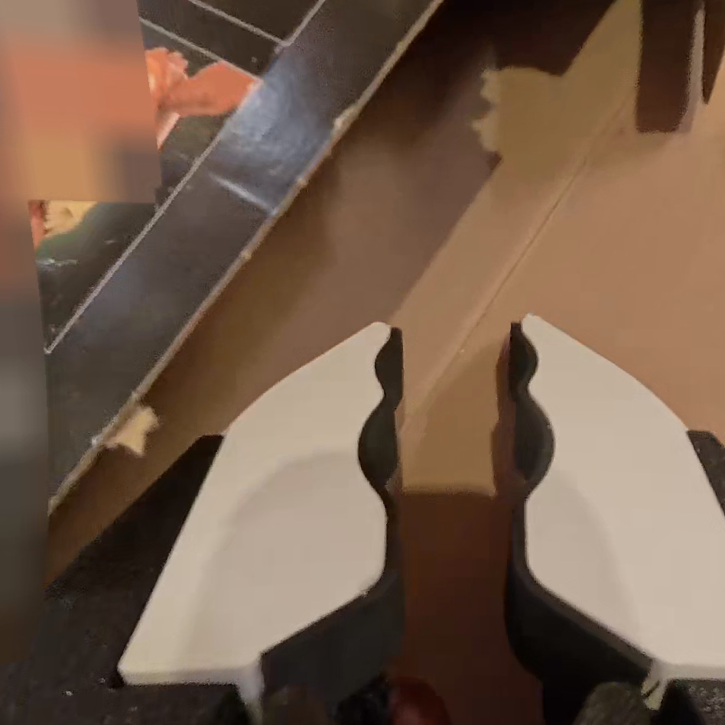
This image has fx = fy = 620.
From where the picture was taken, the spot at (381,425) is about 10.3 cm away.
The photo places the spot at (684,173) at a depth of 14.4 cm.
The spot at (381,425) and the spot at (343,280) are 7.5 cm apart.
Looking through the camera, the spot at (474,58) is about 17.1 cm away.
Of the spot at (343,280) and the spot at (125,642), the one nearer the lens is the spot at (125,642).
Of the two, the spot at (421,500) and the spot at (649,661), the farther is the spot at (421,500).
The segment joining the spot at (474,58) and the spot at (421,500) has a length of 12.2 cm.
